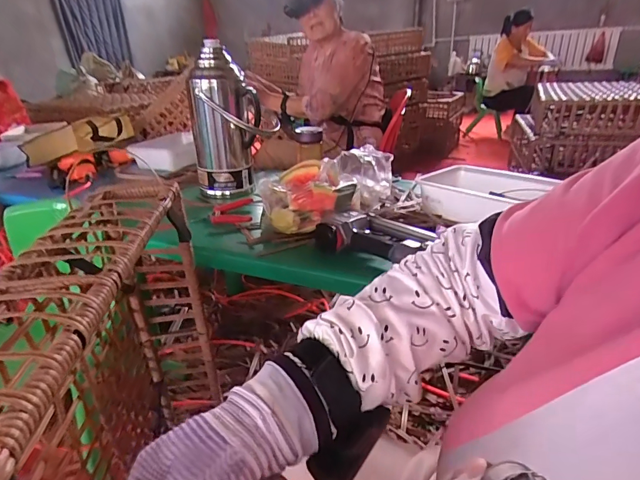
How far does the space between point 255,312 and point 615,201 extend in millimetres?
1397

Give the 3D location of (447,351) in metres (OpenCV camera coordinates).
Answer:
(0.098, 0.086, 0.307)

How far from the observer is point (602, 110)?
1.679m

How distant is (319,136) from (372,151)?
0.168 m

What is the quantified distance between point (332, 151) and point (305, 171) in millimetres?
938

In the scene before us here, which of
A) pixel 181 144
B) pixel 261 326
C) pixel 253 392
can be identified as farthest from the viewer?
pixel 181 144

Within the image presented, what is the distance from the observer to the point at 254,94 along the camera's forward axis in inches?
40.91

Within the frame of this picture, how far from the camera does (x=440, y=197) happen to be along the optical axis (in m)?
0.867

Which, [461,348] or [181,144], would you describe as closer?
[461,348]

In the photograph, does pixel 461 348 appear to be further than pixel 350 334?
Yes

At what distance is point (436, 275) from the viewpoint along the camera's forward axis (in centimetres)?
31.0

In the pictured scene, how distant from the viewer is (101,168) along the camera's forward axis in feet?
4.514

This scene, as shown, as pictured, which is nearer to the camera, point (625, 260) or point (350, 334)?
point (625, 260)

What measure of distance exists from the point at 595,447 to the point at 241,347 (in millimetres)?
1125

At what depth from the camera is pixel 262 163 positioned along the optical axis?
1762 mm

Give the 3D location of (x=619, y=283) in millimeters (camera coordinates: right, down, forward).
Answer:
(148, 21, 196)

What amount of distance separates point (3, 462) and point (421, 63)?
110.62 inches

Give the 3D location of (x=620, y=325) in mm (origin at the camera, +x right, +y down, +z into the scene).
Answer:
(140, 40, 185)

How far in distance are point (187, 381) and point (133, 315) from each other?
0.264 m

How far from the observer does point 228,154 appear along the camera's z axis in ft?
3.720

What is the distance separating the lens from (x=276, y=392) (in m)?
0.250

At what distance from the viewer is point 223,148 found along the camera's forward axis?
1113 mm

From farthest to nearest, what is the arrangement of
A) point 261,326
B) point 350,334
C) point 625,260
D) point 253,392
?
point 261,326, point 350,334, point 253,392, point 625,260
